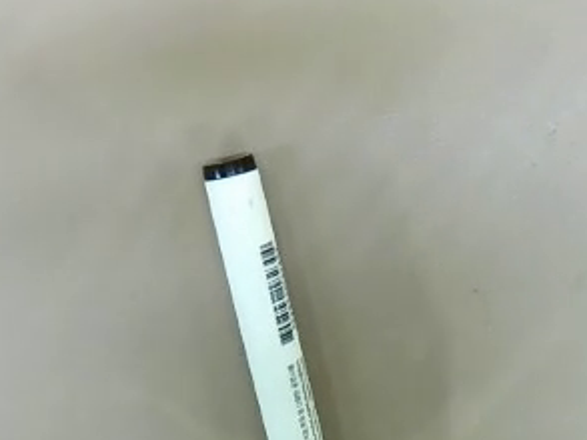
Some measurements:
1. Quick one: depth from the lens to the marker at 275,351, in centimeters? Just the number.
13.5
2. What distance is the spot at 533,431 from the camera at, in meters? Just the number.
0.142
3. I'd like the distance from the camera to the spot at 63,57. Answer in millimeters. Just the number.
130
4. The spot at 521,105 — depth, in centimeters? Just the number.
12.9
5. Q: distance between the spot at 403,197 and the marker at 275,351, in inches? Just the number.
1.5
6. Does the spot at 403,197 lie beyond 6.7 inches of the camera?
no
